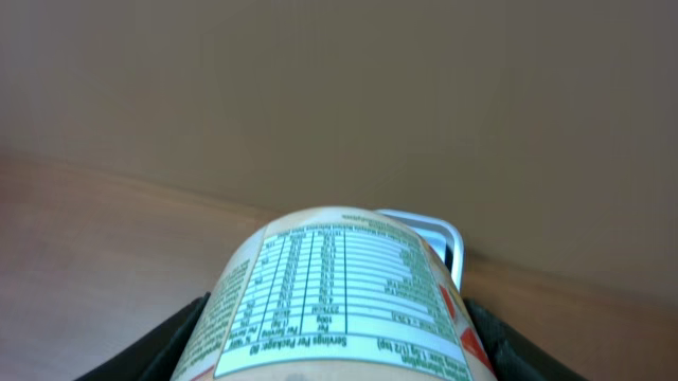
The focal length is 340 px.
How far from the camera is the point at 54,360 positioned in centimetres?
30.6

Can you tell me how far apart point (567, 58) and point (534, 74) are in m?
0.020

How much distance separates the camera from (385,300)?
60 mm

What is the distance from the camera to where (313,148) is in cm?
35.3

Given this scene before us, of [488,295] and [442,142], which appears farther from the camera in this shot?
[488,295]

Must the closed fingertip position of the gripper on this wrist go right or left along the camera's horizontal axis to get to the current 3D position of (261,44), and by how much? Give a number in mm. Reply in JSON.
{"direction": "left", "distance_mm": 64}

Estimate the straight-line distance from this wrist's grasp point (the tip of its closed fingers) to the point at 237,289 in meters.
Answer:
0.035

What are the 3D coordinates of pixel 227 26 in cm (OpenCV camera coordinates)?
(-9.4, -14.1, 29.5)

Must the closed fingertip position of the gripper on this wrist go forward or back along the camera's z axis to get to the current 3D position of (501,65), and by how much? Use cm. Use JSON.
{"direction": "forward", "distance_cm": 14.7}

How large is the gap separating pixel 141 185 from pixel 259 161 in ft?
0.721

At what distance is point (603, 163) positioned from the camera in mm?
263

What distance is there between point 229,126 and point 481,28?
0.260 meters

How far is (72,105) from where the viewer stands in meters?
0.444

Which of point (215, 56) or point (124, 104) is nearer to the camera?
point (215, 56)

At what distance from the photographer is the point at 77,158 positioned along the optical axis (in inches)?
20.77

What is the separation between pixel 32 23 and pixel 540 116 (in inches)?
20.20

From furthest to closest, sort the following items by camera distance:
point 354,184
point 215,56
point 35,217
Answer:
point 35,217 → point 354,184 → point 215,56

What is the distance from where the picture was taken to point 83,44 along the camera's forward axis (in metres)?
0.366

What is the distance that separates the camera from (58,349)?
0.314 metres

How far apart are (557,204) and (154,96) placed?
0.423m

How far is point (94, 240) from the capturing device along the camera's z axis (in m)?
0.415

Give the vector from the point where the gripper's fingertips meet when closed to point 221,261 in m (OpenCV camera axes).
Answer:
(-0.127, 0.046, 0.289)

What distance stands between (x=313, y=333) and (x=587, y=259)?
14.53 inches

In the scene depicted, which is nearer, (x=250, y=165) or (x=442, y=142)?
(x=442, y=142)

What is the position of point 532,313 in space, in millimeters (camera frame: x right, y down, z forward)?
(188, 119, 326)

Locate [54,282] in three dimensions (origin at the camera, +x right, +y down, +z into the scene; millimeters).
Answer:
(-306, 101, 370)

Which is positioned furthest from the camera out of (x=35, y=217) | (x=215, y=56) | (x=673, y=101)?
(x=35, y=217)
